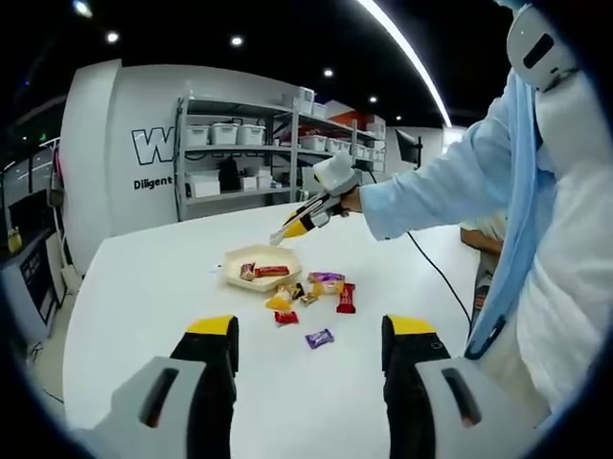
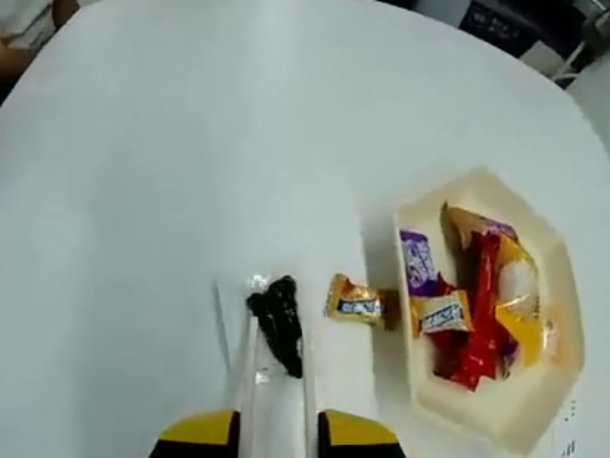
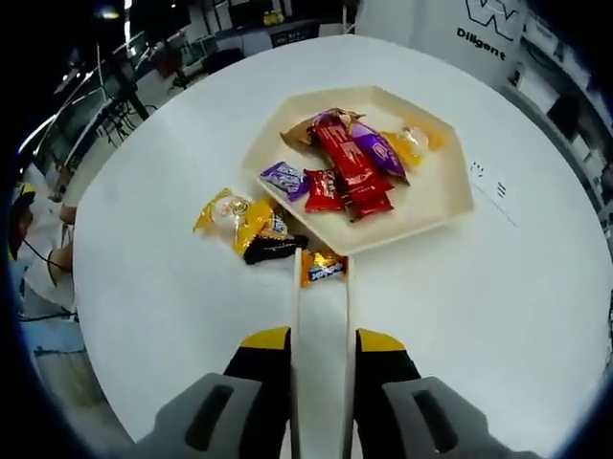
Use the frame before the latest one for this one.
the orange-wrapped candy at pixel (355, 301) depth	18.3 centimeters
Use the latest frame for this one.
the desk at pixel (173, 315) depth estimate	13.8 centimeters
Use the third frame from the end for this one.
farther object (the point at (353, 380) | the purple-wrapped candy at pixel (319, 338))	the purple-wrapped candy at pixel (319, 338)
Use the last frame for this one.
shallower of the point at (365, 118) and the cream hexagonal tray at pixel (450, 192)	the cream hexagonal tray at pixel (450, 192)
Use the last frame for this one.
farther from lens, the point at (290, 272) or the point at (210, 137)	the point at (210, 137)
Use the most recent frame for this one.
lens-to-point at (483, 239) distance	14.9 centimeters
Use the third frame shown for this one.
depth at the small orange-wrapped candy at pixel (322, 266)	14.1 centimeters
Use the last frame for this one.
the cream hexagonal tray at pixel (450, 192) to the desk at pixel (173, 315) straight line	27.6 centimeters
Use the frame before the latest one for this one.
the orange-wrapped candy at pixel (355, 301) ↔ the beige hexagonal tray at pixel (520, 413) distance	16.4 centimeters
